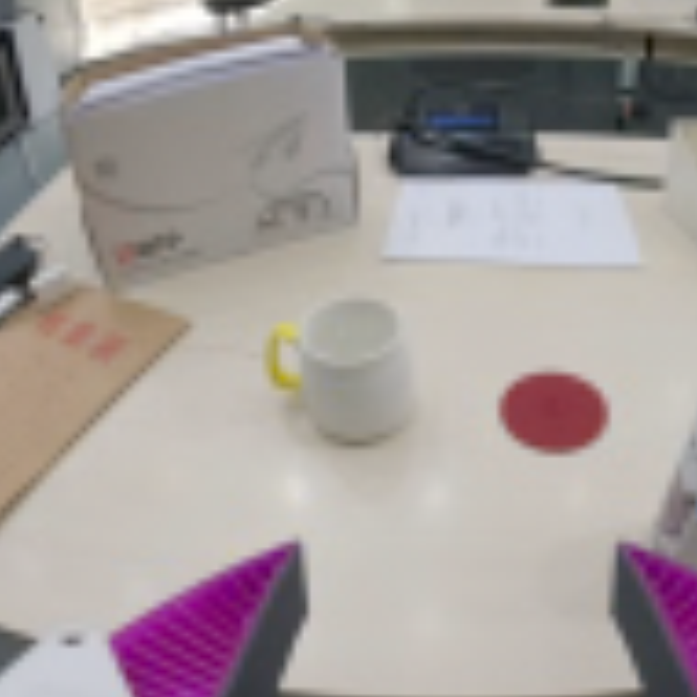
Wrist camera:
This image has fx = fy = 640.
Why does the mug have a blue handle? Its handle is yellow, not blue.
Now find how far the white mug @ (348,377) is from the flat red disc @ (553,414). 0.181 metres
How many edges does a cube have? A cube has twelve edges.
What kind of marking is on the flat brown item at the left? It has a row of red printed marks near its top edge.
Estimate how far from the lens the flat red disc @ (553,414) is. 0.522 metres
Could you check which is nearer to the camera, the pale table @ (451,561) or the brown board @ (18,407)? the pale table
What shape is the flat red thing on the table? Round, like a disc.
Of the white box @ (216,157) and the white mug @ (348,377), which has the smaller depth? the white mug
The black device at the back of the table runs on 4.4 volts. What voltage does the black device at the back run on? 4.4 volts
